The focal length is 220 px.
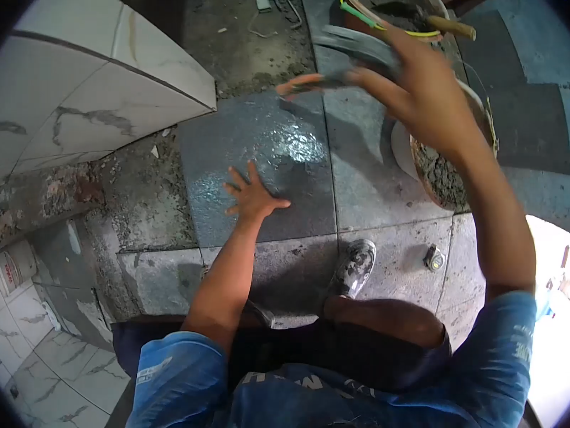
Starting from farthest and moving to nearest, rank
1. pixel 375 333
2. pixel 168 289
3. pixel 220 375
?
pixel 168 289 > pixel 375 333 > pixel 220 375

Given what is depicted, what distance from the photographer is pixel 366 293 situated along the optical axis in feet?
2.06

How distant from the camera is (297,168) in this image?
1.802ft

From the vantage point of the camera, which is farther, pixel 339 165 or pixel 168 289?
pixel 168 289

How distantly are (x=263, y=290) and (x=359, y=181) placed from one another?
1.382 feet

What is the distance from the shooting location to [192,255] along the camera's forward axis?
62.1cm

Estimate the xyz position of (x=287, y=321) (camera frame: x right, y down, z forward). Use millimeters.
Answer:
(8, 355, 662)

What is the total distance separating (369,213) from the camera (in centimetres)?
56.7

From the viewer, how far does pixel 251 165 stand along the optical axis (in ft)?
1.73

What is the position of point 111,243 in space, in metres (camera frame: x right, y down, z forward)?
(-0.668, 0.108, 0.639)

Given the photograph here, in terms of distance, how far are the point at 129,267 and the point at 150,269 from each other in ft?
0.35

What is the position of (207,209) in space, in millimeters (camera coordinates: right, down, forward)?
(-215, -14, 582)

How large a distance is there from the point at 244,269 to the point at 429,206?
54.3cm

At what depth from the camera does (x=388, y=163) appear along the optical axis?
52.9cm

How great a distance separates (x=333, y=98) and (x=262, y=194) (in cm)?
30.9

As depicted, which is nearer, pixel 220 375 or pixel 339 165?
pixel 220 375

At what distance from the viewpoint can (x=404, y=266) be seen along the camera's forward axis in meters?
0.60

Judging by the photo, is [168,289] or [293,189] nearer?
[293,189]

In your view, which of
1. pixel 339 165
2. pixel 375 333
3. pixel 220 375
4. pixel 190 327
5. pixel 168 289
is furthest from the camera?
pixel 168 289

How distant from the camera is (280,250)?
605 mm

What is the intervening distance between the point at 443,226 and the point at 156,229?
0.95 metres

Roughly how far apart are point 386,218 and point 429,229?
0.537ft

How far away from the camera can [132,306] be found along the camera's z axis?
2.223 ft
